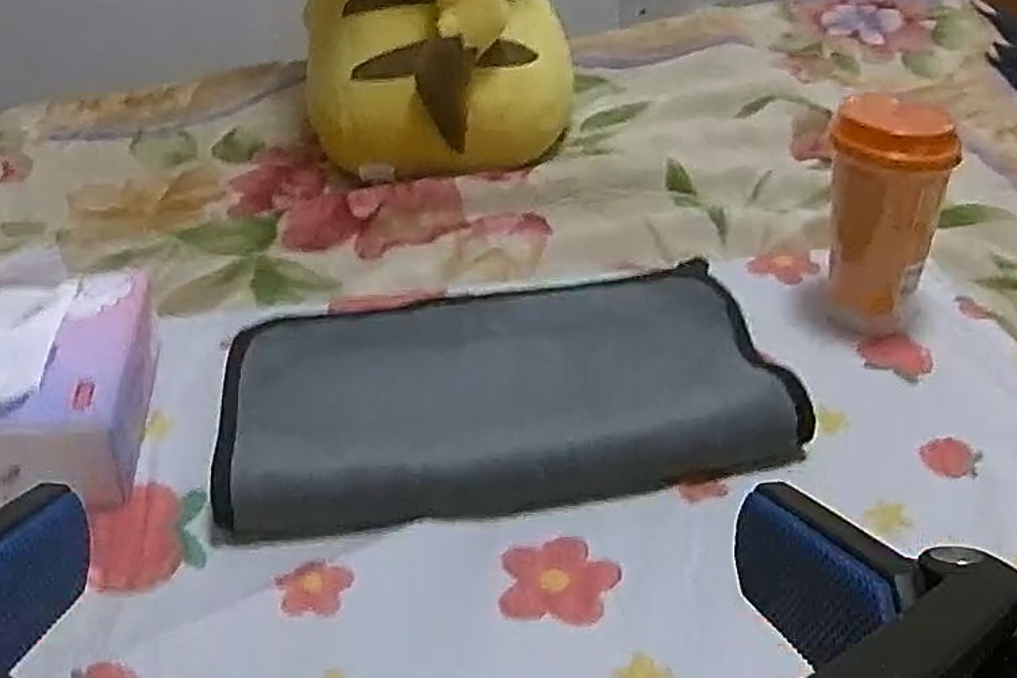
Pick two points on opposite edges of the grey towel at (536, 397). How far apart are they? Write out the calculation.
True span ≈ 30.7 cm
Edges: (216, 441), (782, 365)
Span in pixels = √((782 − 216)² + (441 − 365)²) = 571 px
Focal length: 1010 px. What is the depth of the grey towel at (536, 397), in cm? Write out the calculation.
Distance from the camera = focal length × true span / span in pixels = 1010 × 30.7 / 571 = 54.3 cm
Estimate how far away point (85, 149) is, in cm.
100.5
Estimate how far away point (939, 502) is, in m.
0.454
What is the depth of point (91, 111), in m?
1.086
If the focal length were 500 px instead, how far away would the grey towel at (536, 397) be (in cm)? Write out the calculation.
Distance from the camera = focal length × true span / span in pixels = 500 × 30.7 / 571 = 26.9 cm
